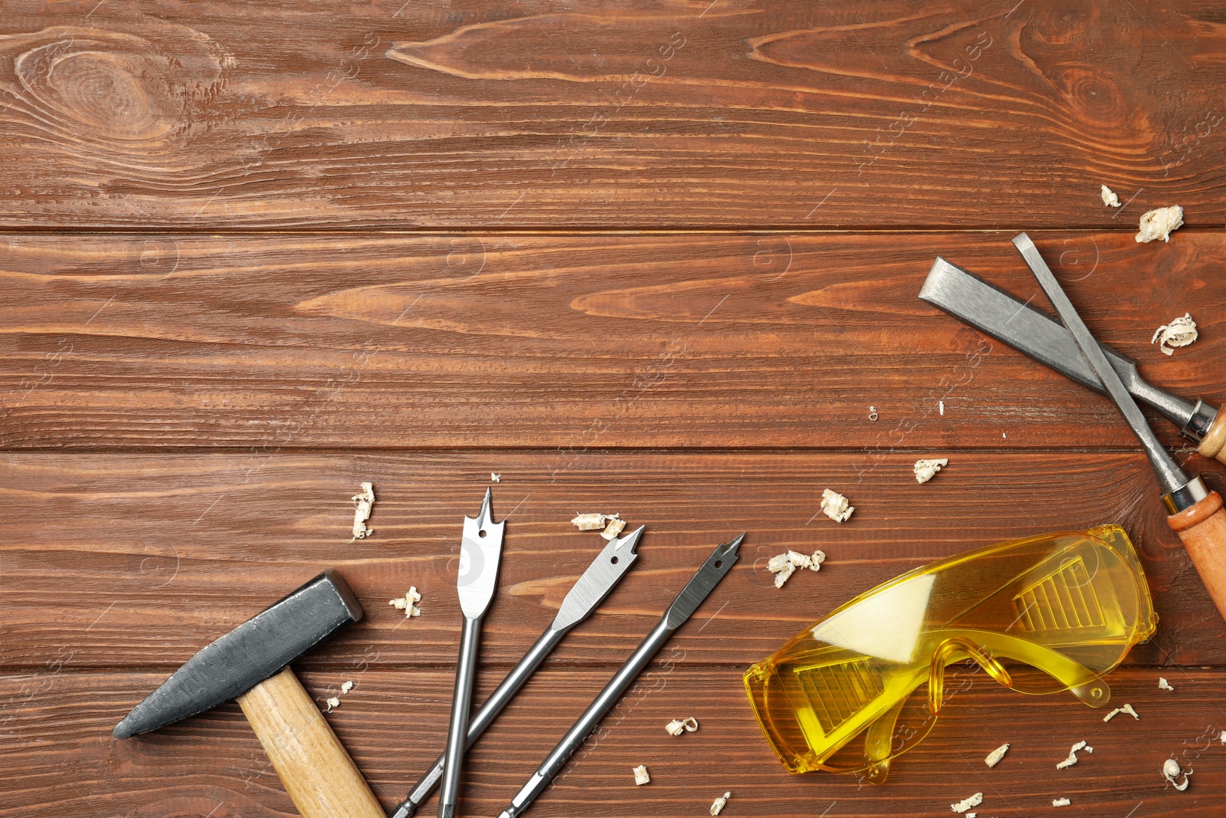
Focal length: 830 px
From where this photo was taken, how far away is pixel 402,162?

34.5 cm

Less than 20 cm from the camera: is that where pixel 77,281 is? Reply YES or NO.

NO

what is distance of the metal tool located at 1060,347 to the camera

33.4 cm

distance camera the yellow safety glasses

31.3 cm

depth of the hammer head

31.9 cm

